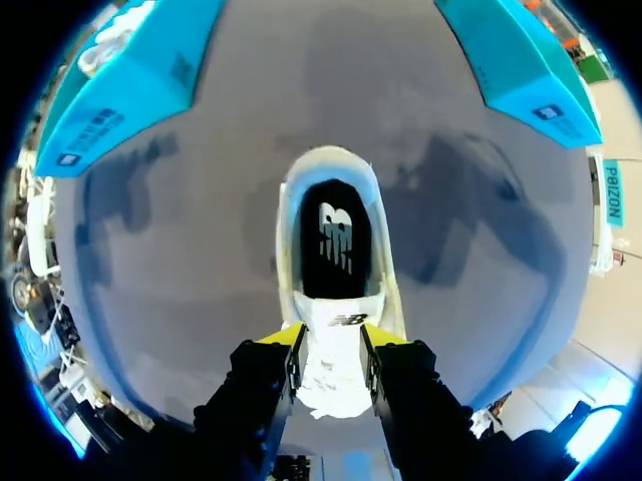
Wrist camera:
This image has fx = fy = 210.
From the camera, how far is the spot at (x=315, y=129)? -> approximately 19.6 cm
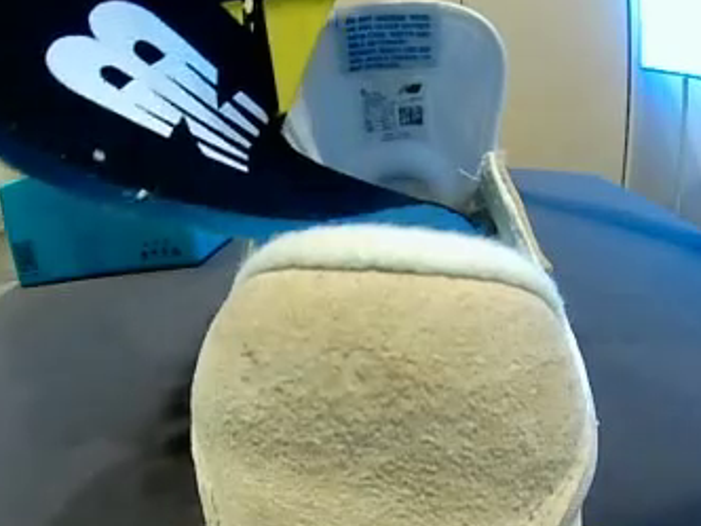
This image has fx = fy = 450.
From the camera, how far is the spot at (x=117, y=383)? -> approximately 24.7 cm
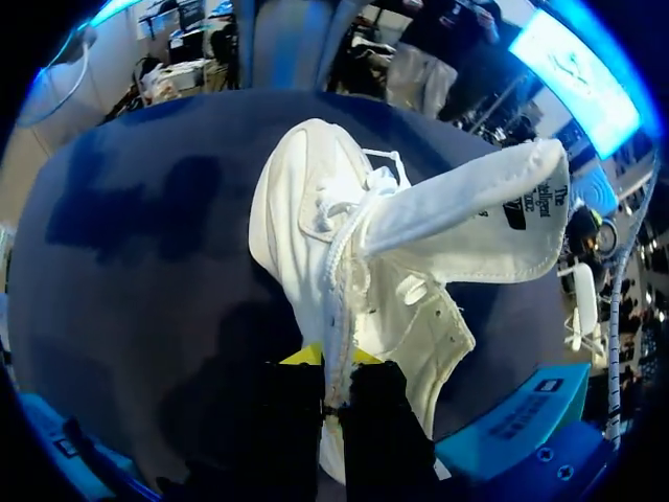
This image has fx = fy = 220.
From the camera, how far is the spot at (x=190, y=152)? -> approximately 25.9 cm
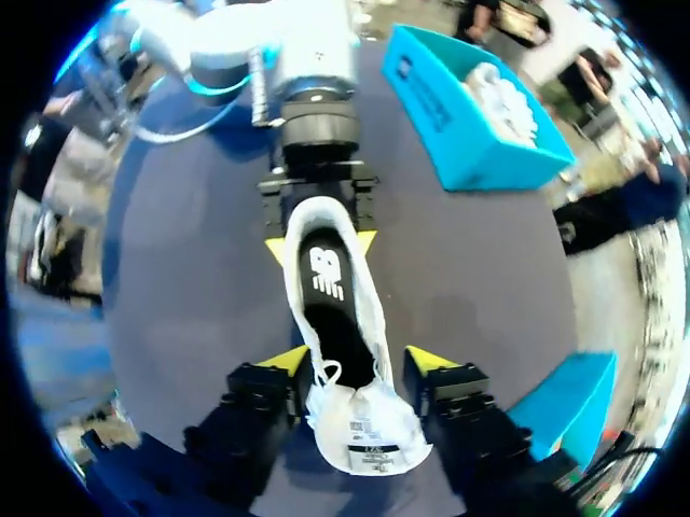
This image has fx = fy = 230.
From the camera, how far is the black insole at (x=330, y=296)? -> approximately 23.6 cm
